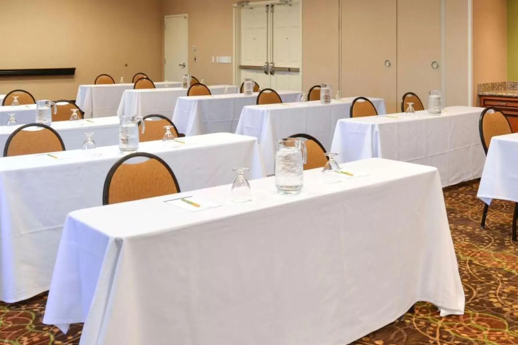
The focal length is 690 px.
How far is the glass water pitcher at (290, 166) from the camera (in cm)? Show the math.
Edge pixels: (291, 137), (289, 194)
Physical size: about 26.5 cm
Size in the image = sqrt((291 - 289)^2 + (194 - 137)^2) = 57 px
Distance from the camera = focal length * physical size / size in the image = 690 * 26.5 / 57 = 320.8 cm
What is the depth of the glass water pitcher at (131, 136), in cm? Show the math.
Edge pixels: (130, 115), (128, 152)
Physical size: about 24.8 cm
Size in the image = sqrt((130 - 128)^2 + (152 - 115)^2) = 37 px
Distance from the camera = focal length * physical size / size in the image = 690 * 24.8 / 37 = 462.5 cm
